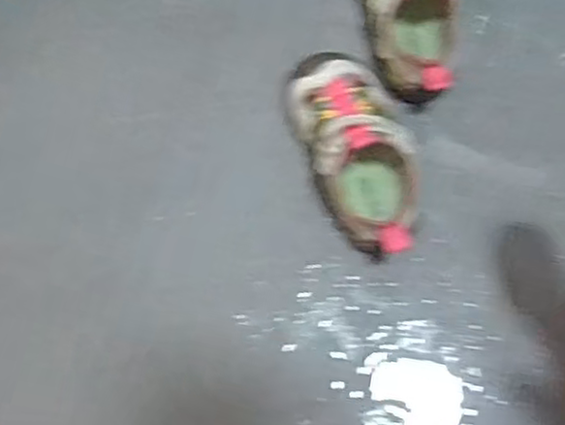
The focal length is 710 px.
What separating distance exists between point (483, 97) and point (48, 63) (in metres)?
0.353

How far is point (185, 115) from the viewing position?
1.838 feet

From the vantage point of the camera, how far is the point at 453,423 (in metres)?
0.511

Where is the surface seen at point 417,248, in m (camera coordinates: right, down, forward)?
(0.102, 0.027, 0.533)

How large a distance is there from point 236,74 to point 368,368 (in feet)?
0.820

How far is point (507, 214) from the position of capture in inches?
21.02

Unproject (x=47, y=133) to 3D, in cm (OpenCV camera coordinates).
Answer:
(-18.7, -6.3, 57.1)

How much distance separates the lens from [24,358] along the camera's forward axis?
0.532m

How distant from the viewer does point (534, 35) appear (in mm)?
568

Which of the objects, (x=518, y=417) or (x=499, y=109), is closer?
(x=518, y=417)

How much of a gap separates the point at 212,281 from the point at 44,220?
0.141 m

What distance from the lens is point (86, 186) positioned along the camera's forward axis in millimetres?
558

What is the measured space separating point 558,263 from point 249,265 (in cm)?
22.8

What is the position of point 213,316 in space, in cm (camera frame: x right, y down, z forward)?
(-5.1, 7.7, 53.2)

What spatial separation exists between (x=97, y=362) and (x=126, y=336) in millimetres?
28

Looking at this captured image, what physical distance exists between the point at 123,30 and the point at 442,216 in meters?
0.297

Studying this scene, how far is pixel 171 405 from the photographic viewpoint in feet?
1.698

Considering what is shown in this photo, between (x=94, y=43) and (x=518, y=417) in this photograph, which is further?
(x=94, y=43)

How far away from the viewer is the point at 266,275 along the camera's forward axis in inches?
21.21

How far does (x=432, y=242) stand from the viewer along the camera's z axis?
53.1 cm
